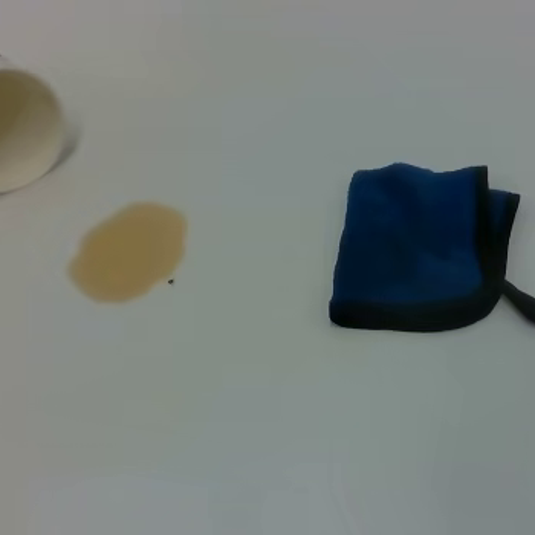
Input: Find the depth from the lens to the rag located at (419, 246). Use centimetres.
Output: 59.1
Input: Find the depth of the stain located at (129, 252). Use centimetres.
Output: 62.3
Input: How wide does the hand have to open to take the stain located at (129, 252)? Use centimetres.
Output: 8.5
